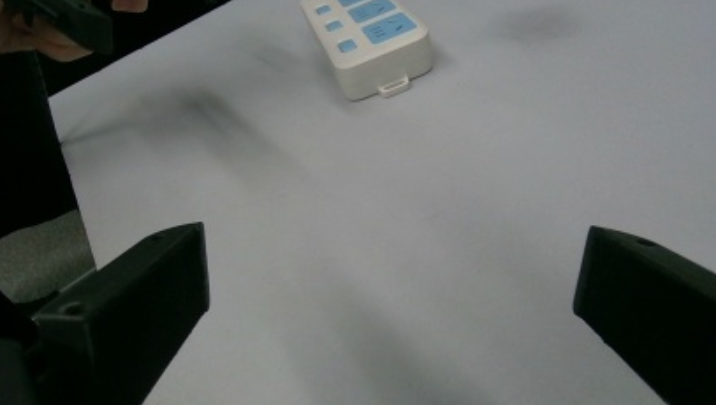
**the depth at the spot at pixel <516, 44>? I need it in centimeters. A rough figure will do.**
The camera is 27 cm from the spot at pixel <516, 44>.

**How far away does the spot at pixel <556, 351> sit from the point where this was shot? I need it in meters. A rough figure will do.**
Roughly 0.14 m.

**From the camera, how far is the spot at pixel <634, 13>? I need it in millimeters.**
The spot at pixel <634, 13> sits about 258 mm away.

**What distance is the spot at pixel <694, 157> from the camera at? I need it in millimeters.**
Around 179 mm.

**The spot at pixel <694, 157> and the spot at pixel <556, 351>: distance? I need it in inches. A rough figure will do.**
I'd say 5 in.

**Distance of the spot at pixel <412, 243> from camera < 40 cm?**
yes

